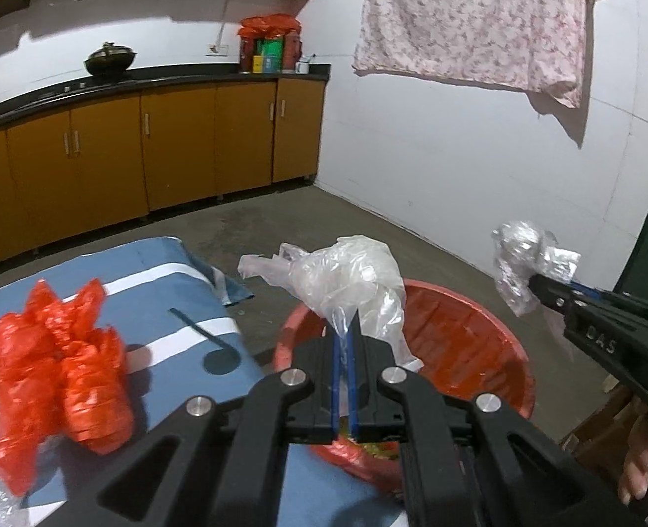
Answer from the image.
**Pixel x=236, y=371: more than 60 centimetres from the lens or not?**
no

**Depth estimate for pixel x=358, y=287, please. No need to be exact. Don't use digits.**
thirteen centimetres

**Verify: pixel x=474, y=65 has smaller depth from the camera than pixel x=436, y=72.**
yes

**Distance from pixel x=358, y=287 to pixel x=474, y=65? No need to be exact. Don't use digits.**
one hundred thirty-seven centimetres

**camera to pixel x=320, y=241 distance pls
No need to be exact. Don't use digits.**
one hundred forty-seven centimetres

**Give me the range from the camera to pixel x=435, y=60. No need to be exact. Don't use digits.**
one hundred thirteen centimetres

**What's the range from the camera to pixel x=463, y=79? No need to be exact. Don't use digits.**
one hundred seven centimetres

